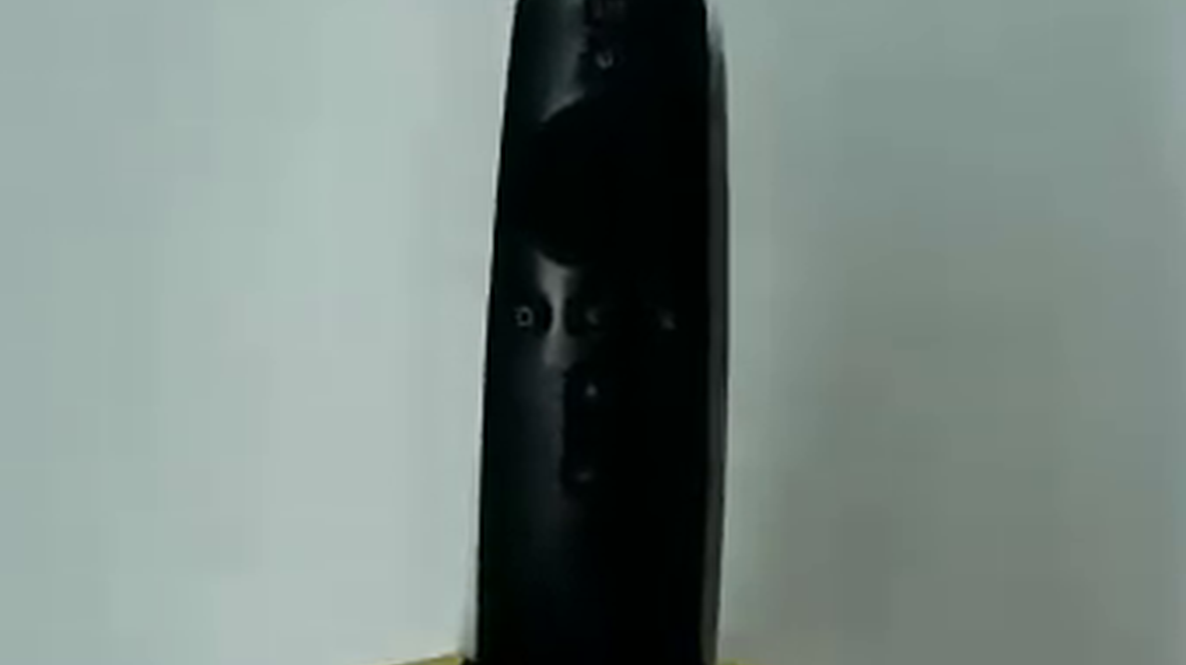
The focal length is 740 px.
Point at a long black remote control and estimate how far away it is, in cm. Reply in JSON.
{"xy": [606, 306], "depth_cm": 11.7}
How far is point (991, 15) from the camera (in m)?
0.148
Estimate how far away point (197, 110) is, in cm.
14.8
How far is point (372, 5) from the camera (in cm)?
15.1
